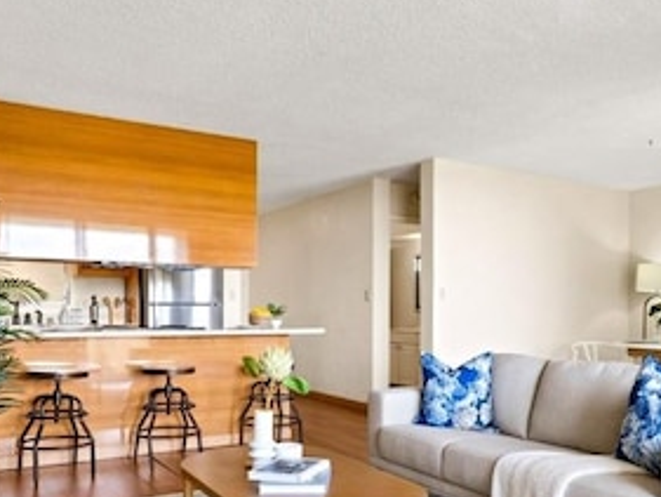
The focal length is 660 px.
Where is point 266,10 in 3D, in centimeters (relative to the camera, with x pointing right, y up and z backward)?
(-29, 112, -334)

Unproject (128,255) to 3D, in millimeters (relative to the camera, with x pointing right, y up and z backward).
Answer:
(-1544, -82, -5261)

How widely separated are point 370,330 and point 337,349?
779 mm

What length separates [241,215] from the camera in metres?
5.68

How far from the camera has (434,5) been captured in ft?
10.5

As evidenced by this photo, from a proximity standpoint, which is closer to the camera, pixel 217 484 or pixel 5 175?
pixel 217 484

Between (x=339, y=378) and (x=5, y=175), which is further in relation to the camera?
(x=339, y=378)

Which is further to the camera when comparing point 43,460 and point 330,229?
point 330,229

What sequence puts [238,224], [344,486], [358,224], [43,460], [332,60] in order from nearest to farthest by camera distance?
[344,486] < [332,60] < [43,460] < [238,224] < [358,224]

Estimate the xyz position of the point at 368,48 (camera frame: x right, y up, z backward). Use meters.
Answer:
(0.23, 1.08, -3.75)

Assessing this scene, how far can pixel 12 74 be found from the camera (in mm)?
4328

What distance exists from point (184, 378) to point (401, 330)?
3.21m

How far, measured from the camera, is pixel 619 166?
6343mm

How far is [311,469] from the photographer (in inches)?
88.6

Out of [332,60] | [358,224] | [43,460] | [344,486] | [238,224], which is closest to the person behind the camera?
[344,486]

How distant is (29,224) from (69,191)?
0.37 m

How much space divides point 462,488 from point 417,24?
7.51ft

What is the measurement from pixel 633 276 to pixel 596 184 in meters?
1.18

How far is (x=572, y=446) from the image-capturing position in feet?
9.70

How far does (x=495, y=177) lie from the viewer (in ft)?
21.6

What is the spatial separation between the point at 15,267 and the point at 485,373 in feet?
16.3

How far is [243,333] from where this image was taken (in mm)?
5410

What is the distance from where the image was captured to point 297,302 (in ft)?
27.5
